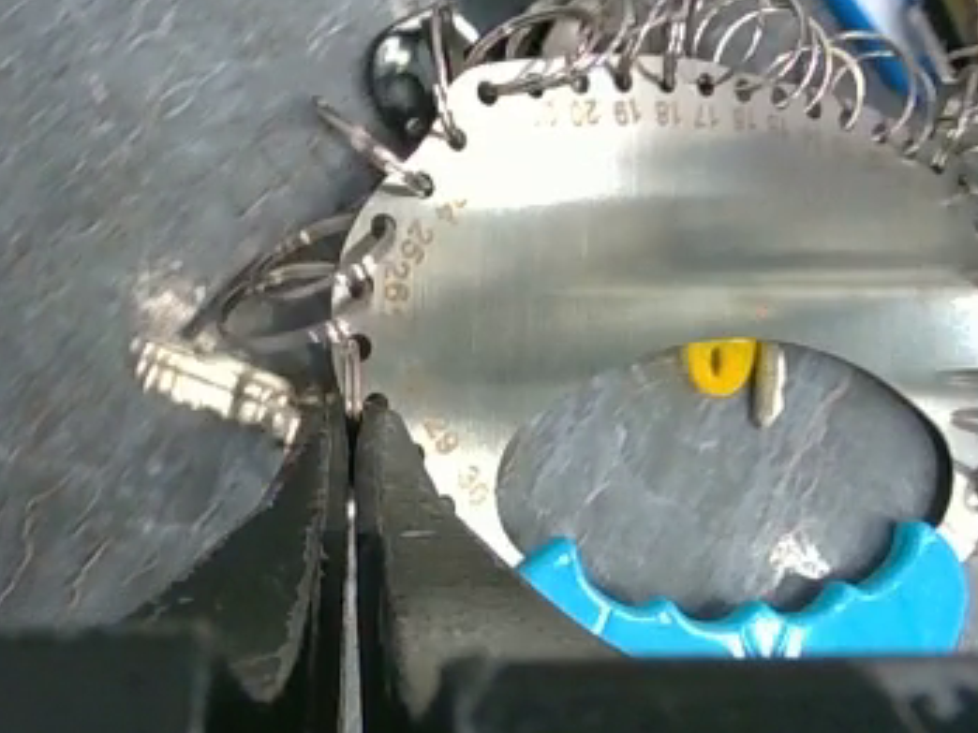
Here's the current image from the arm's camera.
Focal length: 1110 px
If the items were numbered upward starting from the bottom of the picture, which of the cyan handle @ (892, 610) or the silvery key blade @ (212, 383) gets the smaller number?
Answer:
the cyan handle
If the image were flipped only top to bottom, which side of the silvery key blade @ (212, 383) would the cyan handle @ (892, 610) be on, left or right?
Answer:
right
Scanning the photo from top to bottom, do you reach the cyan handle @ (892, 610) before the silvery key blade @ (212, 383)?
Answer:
no
